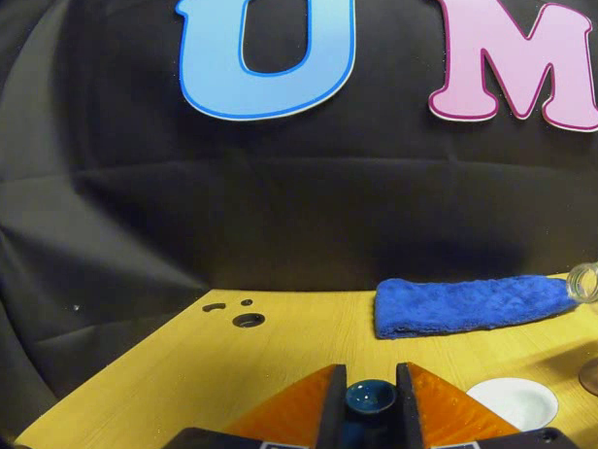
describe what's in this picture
A gripper with orange fingers has a dark blue object between them over a pale wooden table with a blue towel, a white dish and a bit of glassware, in front of a black sheet with big U and M letters.
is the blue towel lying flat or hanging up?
lying flat
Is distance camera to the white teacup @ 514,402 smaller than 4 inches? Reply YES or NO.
NO
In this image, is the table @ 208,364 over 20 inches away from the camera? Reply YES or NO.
NO
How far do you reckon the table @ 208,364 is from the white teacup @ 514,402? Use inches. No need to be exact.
~13 inches
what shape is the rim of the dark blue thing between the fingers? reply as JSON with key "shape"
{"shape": "round"}
